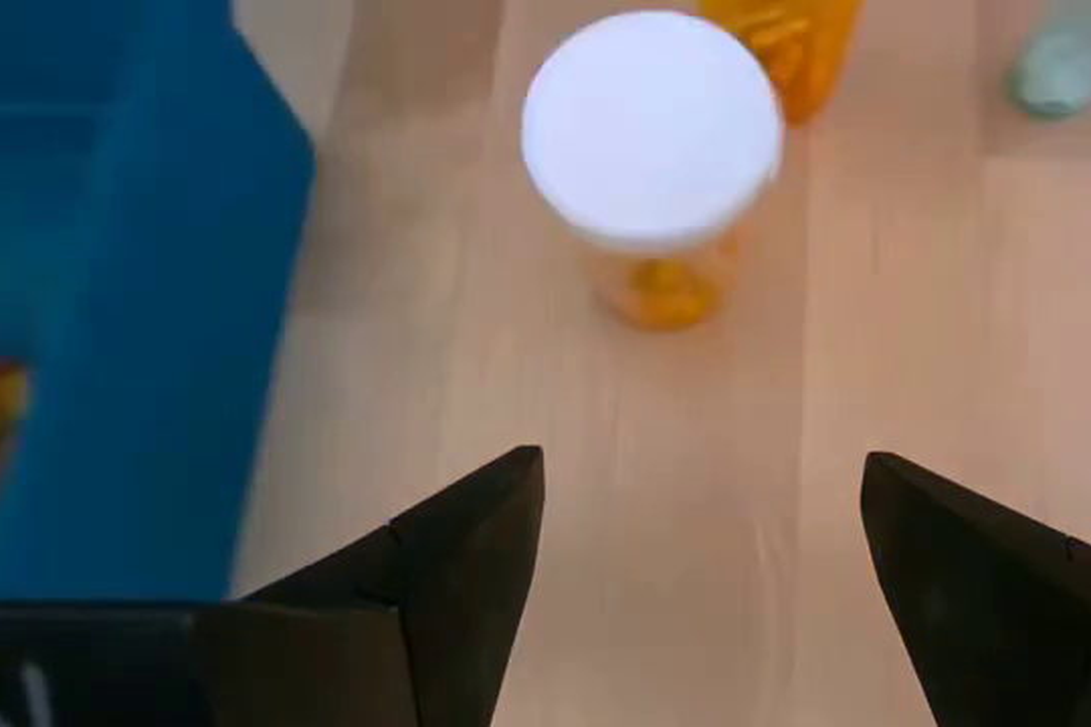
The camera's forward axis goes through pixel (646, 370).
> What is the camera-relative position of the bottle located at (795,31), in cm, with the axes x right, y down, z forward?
3.5, -8.1, 15.4
